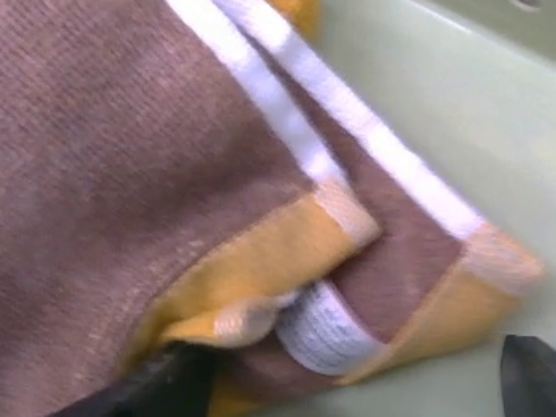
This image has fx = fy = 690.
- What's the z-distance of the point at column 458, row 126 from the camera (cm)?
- Depth: 16.4cm.
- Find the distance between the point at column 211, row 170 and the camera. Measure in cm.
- Roughly 12.1cm.
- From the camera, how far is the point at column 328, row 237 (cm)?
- About 12.3cm from the camera.
